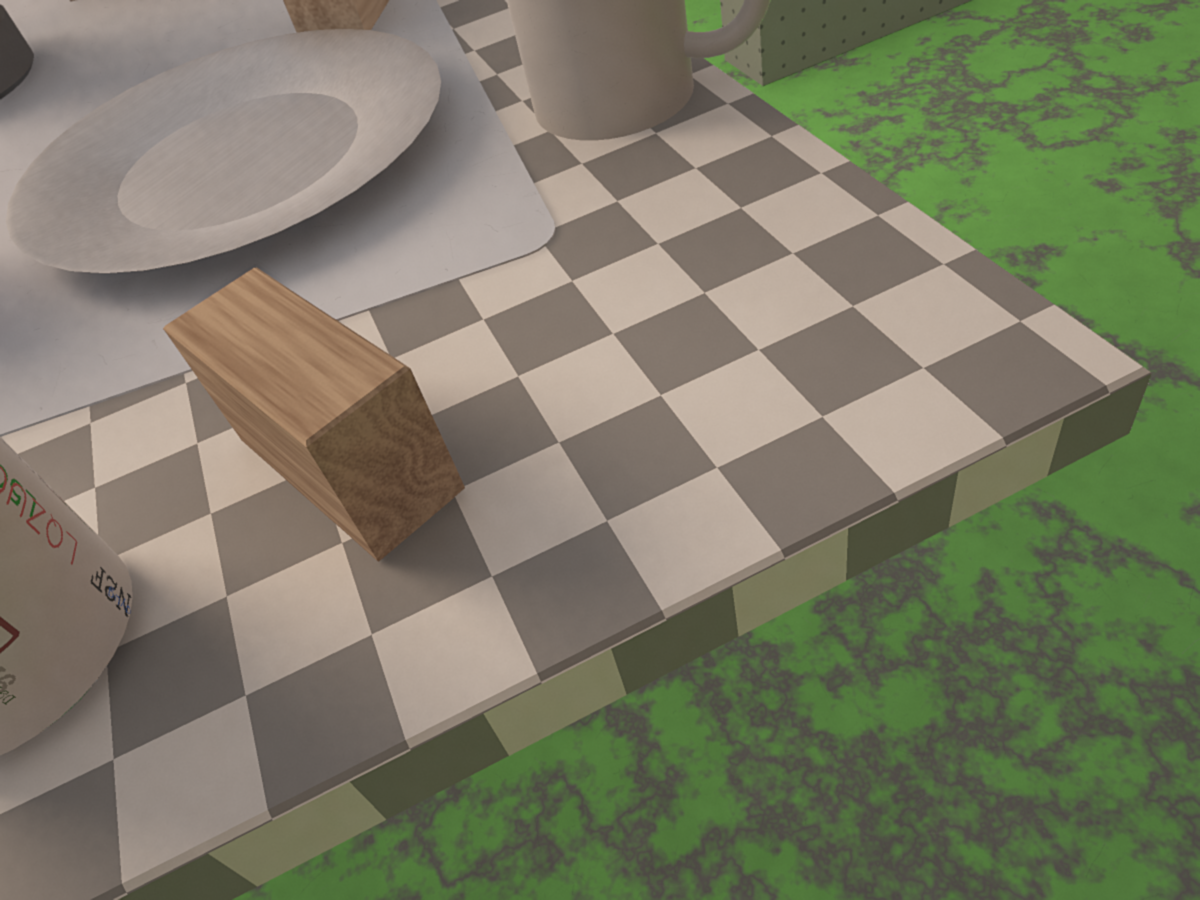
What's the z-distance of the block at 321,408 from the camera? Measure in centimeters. It's about 22.3 cm away.
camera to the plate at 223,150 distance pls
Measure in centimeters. Depth: 42.8 cm.
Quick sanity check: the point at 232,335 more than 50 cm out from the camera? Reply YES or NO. NO
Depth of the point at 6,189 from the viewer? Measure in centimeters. Roughly 45.2 cm from the viewpoint.
